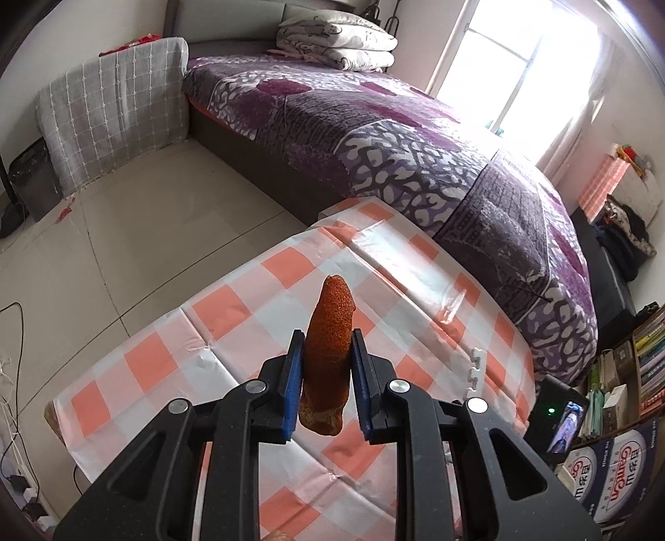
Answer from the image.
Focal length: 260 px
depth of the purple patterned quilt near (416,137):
55.7 centimeters.
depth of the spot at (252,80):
63.6 centimeters.
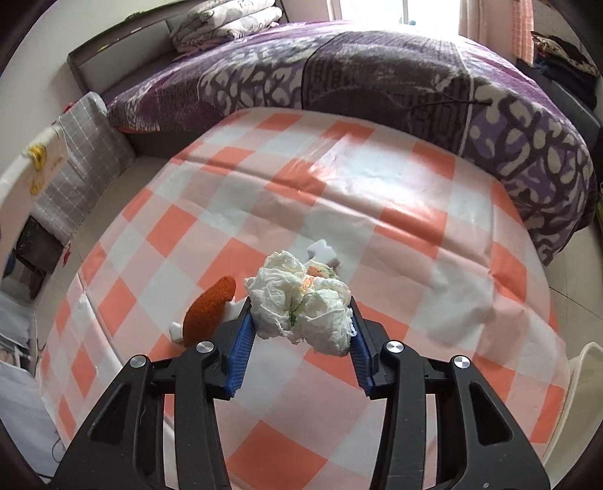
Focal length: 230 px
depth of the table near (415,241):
16.9 centimeters.
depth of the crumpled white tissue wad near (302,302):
9.8 centimeters.
